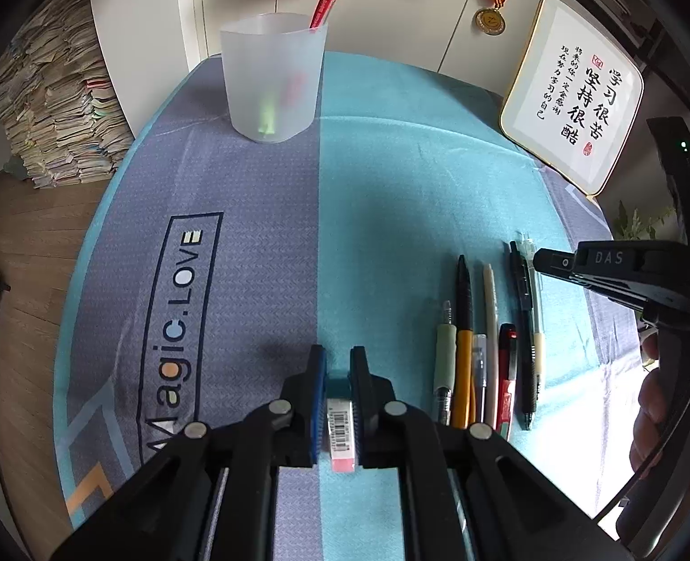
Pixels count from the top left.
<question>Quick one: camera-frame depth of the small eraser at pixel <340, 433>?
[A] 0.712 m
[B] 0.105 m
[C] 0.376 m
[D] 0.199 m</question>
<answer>B</answer>
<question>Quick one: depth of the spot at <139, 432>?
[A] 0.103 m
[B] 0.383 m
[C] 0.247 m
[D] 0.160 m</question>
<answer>A</answer>
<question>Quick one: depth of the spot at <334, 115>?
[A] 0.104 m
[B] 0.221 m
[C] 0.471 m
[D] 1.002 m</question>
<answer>B</answer>
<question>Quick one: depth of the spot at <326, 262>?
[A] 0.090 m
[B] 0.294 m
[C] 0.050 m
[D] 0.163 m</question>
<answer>D</answer>
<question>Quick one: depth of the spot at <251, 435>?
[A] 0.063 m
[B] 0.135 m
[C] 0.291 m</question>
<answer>A</answer>
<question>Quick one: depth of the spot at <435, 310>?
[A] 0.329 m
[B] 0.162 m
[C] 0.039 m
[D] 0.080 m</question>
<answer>B</answer>
